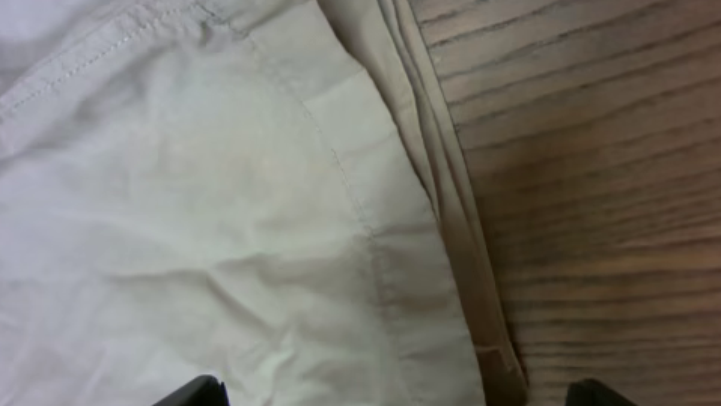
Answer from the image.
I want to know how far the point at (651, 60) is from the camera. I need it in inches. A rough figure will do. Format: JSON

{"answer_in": 6}

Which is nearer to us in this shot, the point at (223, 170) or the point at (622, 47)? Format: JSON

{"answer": "point at (622, 47)"}

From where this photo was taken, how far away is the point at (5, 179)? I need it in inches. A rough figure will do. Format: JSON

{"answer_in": 9}

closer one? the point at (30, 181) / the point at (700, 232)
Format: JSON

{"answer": "point at (700, 232)"}

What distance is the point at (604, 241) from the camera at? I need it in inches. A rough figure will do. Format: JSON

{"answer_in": 7}

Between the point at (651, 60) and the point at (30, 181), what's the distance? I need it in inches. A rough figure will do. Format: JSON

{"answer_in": 10}

